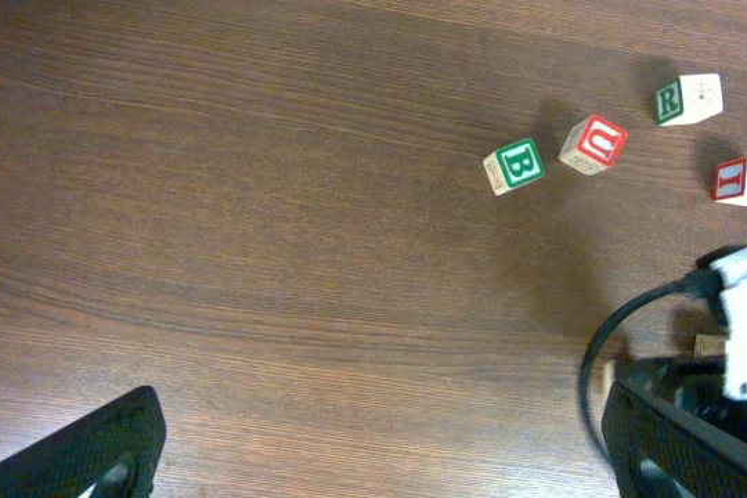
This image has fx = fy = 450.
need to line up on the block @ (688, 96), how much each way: Right: 0.223 m, then up: 0.030 m
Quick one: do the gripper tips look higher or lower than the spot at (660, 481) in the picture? Higher
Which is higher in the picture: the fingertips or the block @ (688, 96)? The block @ (688, 96)
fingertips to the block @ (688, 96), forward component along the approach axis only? 0.275 m
